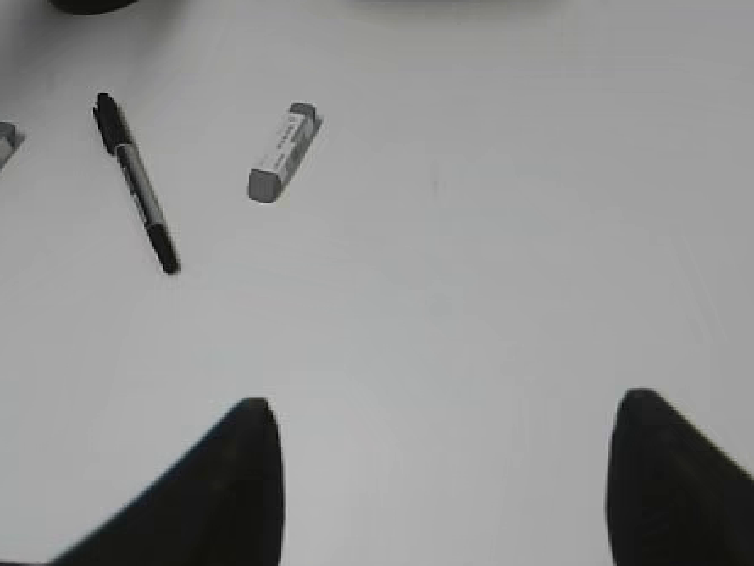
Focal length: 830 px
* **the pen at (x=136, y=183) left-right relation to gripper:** left
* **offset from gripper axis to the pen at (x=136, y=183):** left by 15.8 centimetres / down by 6.0 centimetres
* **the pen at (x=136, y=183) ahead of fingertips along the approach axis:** 32.9 centimetres
